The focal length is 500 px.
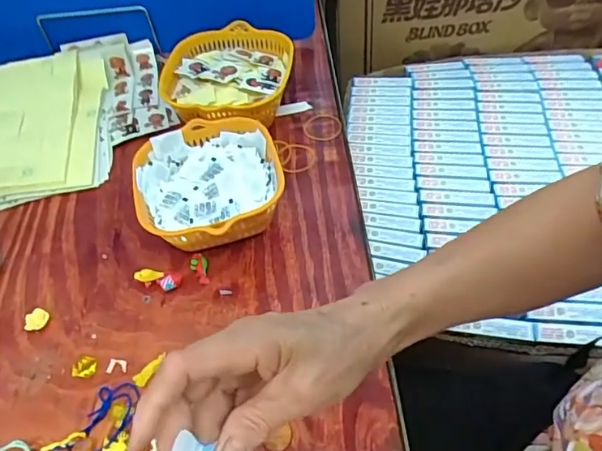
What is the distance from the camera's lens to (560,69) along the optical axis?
77.9 centimetres

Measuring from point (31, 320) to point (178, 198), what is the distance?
0.171m

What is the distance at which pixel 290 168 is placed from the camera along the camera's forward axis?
556 millimetres

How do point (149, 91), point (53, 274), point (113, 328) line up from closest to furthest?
point (113, 328), point (53, 274), point (149, 91)

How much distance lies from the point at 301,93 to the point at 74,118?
0.898 feet

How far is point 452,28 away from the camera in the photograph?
2.626 ft

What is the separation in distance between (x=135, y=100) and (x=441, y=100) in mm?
437

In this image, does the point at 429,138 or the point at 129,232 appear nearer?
the point at 129,232

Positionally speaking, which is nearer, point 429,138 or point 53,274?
point 53,274

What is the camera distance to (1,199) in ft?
1.815

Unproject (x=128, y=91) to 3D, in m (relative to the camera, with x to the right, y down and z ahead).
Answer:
(-0.219, -0.171, 0.641)

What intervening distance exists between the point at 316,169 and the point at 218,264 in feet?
0.508

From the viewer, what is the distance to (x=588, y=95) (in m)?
0.736

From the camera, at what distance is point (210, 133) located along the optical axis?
0.523m

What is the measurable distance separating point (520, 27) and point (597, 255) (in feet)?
1.968

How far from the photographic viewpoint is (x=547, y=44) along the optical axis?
0.830m

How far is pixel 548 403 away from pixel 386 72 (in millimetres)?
534

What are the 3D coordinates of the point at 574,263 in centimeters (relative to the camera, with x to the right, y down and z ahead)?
(17.9, 2.5, 33.0)

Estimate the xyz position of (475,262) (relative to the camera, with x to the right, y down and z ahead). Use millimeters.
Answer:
(109, 23, 314)

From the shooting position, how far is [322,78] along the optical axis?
0.651 meters

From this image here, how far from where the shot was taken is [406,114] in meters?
0.744

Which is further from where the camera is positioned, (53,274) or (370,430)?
(53,274)

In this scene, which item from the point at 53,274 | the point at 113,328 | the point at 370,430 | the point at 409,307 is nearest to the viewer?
the point at 409,307
